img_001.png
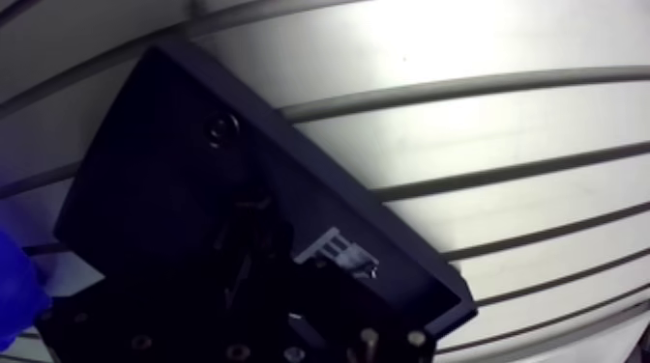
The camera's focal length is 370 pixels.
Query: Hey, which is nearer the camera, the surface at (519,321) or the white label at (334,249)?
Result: The white label at (334,249)
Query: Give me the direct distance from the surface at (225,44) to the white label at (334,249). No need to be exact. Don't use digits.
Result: Eleven centimetres
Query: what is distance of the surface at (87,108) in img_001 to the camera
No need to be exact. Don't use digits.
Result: Sixteen centimetres
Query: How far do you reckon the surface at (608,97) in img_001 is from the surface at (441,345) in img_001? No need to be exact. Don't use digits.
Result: Twenty-one centimetres
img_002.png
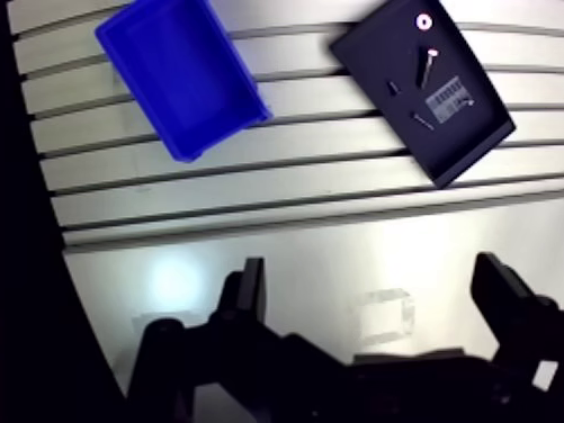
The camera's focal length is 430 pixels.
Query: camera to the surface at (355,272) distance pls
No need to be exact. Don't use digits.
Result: Fifty-five centimetres
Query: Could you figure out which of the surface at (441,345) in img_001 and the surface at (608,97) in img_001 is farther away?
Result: The surface at (441,345) in img_001
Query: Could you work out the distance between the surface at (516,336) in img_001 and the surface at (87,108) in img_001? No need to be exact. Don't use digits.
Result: Thirty-three centimetres
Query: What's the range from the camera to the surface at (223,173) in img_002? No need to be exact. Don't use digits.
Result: Forty-nine centimetres
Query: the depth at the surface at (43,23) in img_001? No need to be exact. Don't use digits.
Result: Thirteen centimetres
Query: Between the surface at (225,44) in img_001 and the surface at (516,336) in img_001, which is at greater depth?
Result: The surface at (516,336) in img_001
